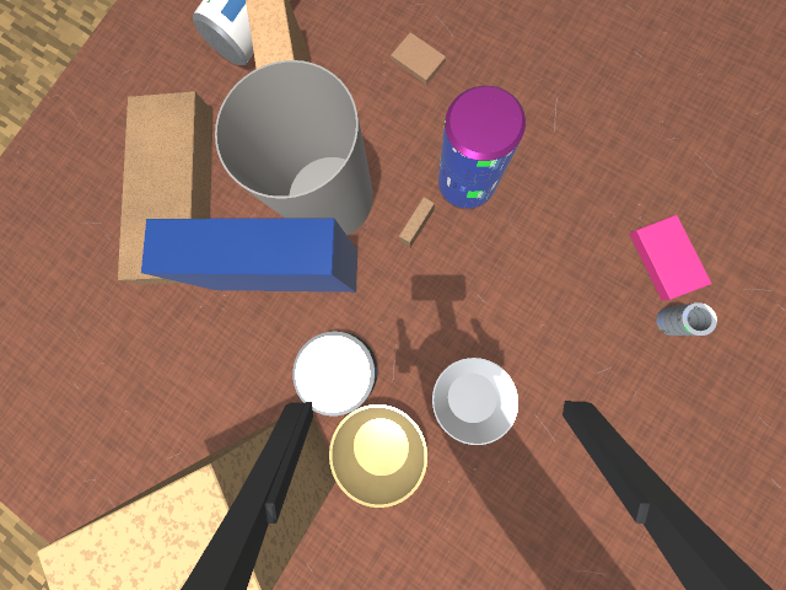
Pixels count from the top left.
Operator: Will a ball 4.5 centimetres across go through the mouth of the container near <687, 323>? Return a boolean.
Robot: false
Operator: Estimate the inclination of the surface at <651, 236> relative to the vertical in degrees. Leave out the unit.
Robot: 90
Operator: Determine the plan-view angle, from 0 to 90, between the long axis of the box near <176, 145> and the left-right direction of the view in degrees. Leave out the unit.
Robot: 88
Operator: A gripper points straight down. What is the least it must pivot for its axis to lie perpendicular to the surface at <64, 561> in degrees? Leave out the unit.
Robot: 0
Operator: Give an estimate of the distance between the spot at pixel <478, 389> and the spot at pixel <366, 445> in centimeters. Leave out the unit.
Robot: 13.3
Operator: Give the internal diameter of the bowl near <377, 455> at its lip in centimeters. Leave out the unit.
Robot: 9.1
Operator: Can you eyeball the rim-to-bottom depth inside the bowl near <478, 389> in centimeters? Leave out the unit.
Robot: 1.9
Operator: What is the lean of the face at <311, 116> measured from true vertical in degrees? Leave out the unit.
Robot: 3
